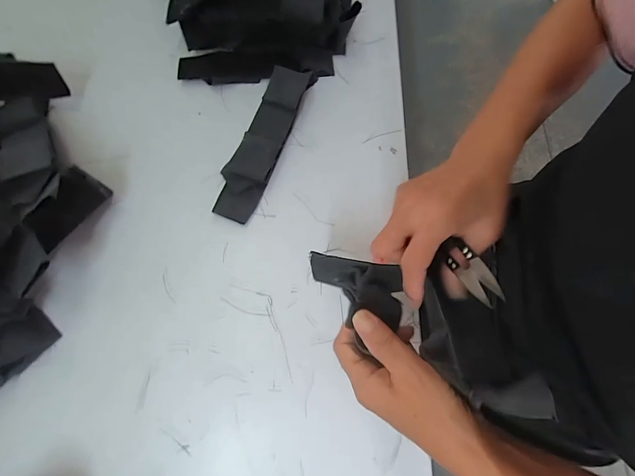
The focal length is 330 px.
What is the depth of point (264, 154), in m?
0.370
